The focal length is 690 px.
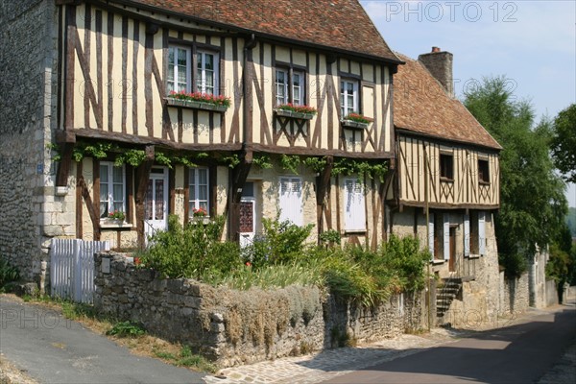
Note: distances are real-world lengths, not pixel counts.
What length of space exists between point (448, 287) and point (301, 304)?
11.2 m

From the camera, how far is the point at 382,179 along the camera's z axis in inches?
789

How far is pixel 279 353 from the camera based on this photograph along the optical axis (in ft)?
41.0

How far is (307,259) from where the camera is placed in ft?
49.9

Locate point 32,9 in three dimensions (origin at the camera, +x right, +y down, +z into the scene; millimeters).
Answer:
(-5291, -3782, 14180)

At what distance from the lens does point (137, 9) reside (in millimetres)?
14328

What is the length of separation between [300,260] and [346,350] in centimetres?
214

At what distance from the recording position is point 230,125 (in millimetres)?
15984

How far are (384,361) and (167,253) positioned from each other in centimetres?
498

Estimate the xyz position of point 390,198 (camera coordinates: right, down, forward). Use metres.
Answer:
(3.07, 0.19, 20.61)

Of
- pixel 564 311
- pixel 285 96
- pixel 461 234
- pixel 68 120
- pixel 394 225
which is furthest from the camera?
pixel 564 311

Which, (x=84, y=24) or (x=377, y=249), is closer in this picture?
(x=84, y=24)

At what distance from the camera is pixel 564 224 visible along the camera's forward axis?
31078 millimetres

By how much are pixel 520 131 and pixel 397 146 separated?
10154 mm

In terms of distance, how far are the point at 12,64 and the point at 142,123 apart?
3.32 m

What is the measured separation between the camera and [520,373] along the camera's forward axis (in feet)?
40.0

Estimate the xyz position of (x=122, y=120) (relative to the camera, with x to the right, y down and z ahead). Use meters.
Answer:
(-3.41, -1.47, 14.10)

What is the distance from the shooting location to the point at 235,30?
52.0 feet

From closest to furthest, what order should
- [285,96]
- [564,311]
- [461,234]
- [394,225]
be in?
[285,96] < [394,225] < [461,234] < [564,311]

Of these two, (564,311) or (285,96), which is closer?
(285,96)

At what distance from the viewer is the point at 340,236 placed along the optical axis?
18812 millimetres

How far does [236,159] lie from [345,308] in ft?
14.1

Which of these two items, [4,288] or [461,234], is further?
[461,234]
